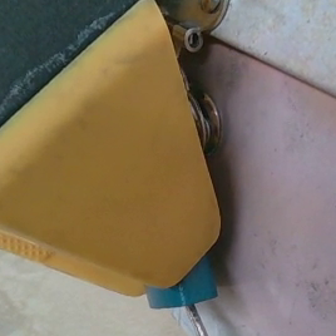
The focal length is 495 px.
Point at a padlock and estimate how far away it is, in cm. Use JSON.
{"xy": [182, 295], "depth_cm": 8.8}
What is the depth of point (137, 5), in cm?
6.3
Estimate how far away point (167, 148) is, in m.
0.071
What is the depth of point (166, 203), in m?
0.075
